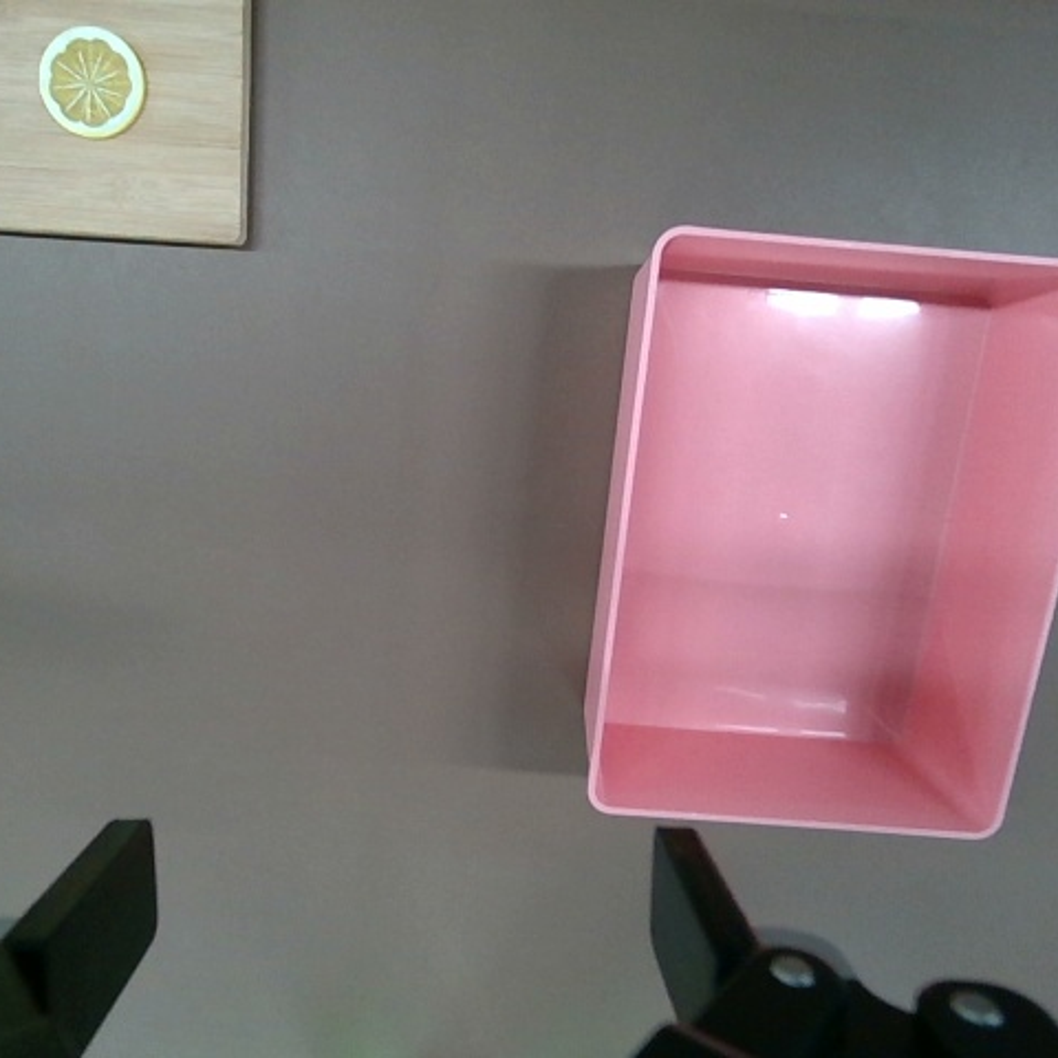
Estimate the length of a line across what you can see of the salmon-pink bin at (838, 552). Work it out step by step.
Actual size ≈ 32.0 cm
Opposite edges: (818, 827), (887, 245)
Apparent size = √((887 − 818)² + (827 − 245)²) = 586 px
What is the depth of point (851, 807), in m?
0.499
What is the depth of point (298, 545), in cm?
55.4
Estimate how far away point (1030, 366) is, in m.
0.485
